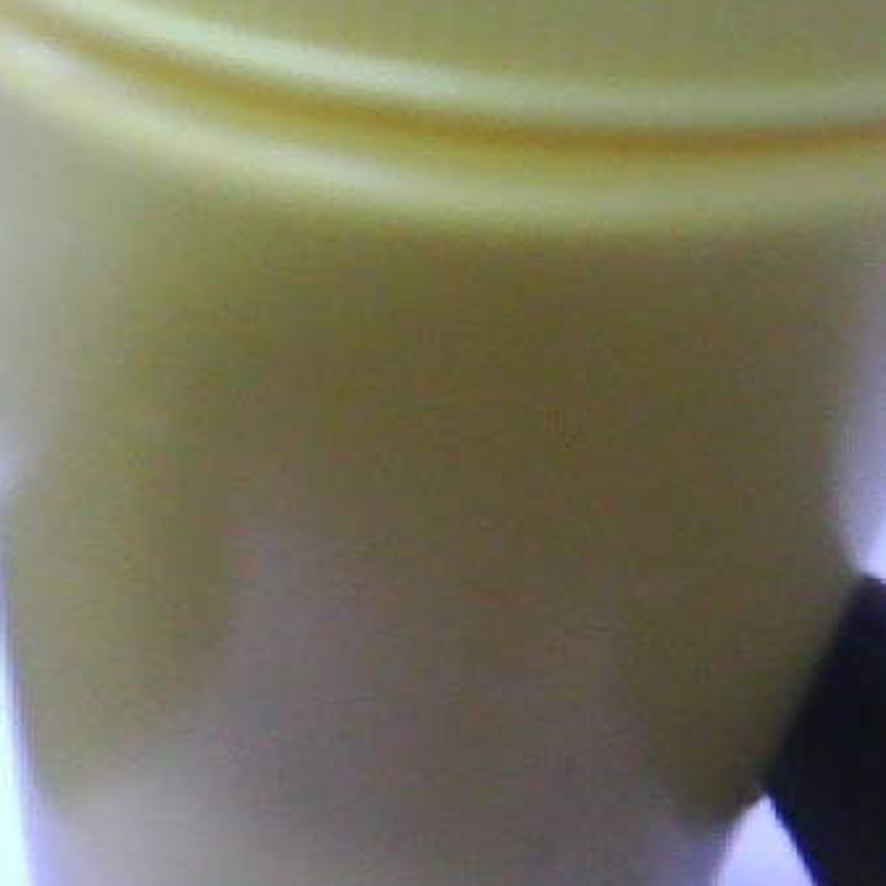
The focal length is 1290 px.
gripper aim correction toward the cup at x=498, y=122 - 0.01 m to the right and 0.05 m up
